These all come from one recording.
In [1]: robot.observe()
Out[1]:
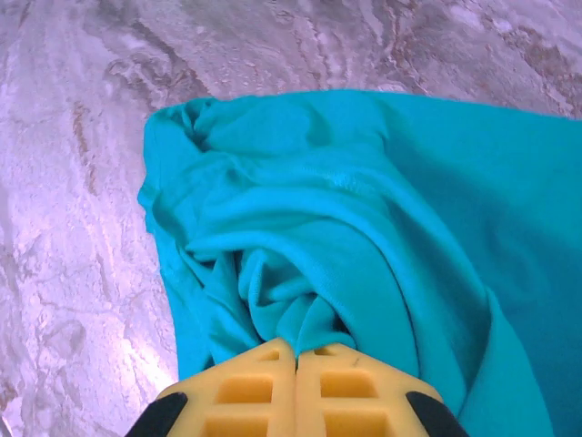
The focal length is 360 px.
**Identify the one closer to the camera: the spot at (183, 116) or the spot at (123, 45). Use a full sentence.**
Looking at the spot at (183, 116) and the spot at (123, 45), what sits nearer the lens is the spot at (183, 116).

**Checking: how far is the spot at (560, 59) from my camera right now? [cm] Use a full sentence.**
From the lens, the spot at (560, 59) is about 28.2 centimeters away.

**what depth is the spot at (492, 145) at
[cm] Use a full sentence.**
The camera is separated from the spot at (492, 145) by 25.5 centimeters.

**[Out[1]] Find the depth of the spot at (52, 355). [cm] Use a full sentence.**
Along the camera's viewing axis, the spot at (52, 355) is 28.0 centimeters out.

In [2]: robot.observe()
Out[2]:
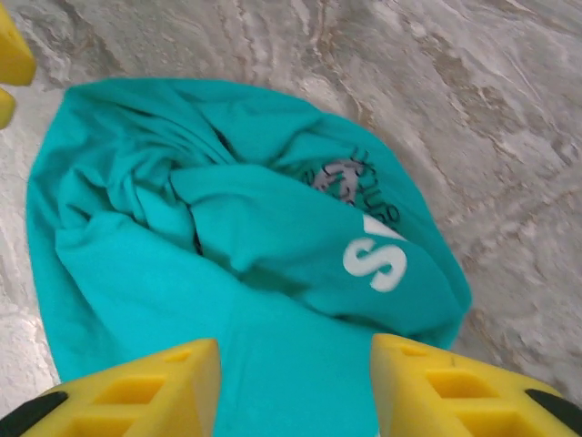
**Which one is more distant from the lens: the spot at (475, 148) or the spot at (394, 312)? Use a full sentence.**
Of the spot at (475, 148) and the spot at (394, 312), the one sitting further away is the spot at (475, 148).

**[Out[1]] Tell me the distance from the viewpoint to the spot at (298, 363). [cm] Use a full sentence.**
The spot at (298, 363) lies at roughly 7.5 centimeters from the camera.

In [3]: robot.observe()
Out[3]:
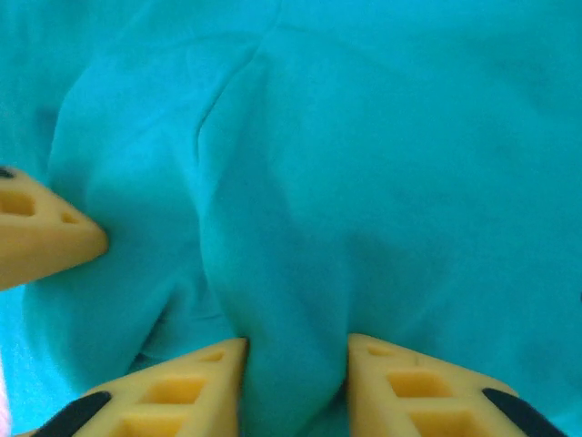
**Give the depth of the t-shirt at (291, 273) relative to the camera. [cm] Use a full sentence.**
Seen from the camera, the t-shirt at (291, 273) lies at a depth of 9.8 centimeters.

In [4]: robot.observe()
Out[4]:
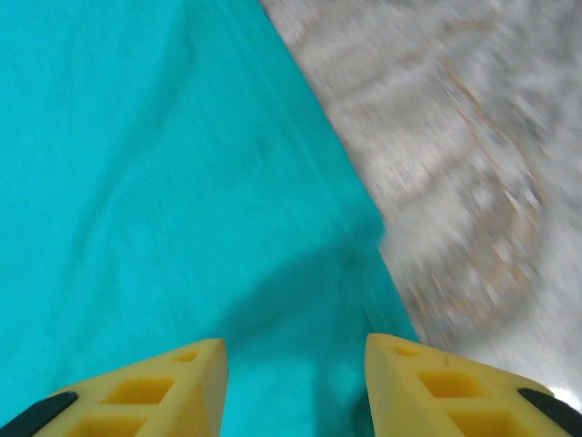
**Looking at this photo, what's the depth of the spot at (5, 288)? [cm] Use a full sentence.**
The spot at (5, 288) has a depth from the camera of 24.1 centimeters.

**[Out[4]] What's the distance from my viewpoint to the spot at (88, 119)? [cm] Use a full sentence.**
The spot at (88, 119) appears at a camera distance of 22.0 centimeters.

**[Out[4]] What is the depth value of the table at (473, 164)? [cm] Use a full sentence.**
The range from the camera to the table at (473, 164) is 16.0 centimeters.

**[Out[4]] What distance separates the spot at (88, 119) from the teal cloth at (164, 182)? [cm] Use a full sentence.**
Measured point to point, the spot at (88, 119) and the teal cloth at (164, 182) are 6.9 centimeters apart.

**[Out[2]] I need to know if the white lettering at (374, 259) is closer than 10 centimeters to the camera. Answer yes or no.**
no

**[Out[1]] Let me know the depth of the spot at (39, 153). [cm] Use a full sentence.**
From the lens, the spot at (39, 153) is about 36.1 centimeters away.

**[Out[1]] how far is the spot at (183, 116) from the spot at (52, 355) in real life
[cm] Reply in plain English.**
Straight-line distance, the spot at (52, 355) to the spot at (183, 116): 21.9 centimeters.

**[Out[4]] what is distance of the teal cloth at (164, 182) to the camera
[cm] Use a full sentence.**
As far as I can tell, the teal cloth at (164, 182) is 20.5 centimeters from the camera.

